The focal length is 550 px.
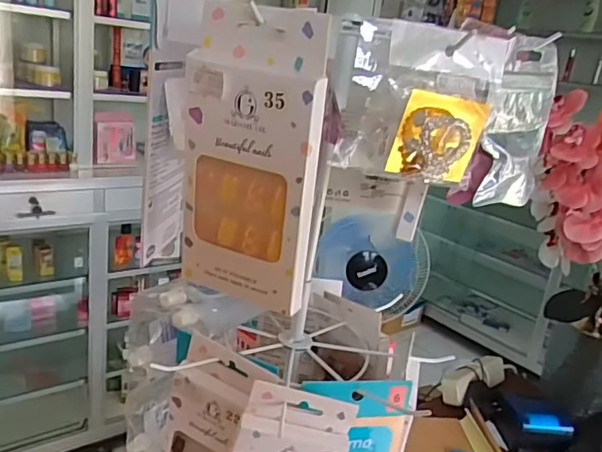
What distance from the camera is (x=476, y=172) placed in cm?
31.0

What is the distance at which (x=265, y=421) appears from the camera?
1.083 ft

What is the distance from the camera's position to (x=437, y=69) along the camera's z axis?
246mm

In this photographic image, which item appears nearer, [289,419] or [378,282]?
[289,419]

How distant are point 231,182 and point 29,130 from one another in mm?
1629

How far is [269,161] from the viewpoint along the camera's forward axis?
255 millimetres

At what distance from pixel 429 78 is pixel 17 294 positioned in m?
1.707

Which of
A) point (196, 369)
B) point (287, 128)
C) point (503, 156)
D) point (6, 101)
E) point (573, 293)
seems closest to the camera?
point (287, 128)

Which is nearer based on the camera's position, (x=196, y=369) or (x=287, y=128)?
(x=287, y=128)

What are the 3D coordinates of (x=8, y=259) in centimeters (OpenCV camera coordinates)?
(-86.5, 10.0, 161.7)

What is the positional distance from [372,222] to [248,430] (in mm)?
1515

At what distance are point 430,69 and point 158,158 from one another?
0.151 meters

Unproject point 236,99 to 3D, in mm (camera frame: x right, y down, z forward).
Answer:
(-30, -58, 252)

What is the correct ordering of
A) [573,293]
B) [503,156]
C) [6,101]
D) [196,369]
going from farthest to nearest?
[6,101]
[573,293]
[196,369]
[503,156]

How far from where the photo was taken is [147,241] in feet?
1.013

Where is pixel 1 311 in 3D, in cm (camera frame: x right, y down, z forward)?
(-90.9, 25.7, 165.5)

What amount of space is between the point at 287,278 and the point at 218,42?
0.119 metres

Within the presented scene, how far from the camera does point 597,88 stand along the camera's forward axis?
2.529 meters

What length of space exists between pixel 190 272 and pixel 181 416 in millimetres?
127

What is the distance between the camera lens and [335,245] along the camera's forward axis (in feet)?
5.745

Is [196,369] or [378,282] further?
[378,282]

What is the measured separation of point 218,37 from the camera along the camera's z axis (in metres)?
0.264

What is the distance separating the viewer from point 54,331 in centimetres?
173.5
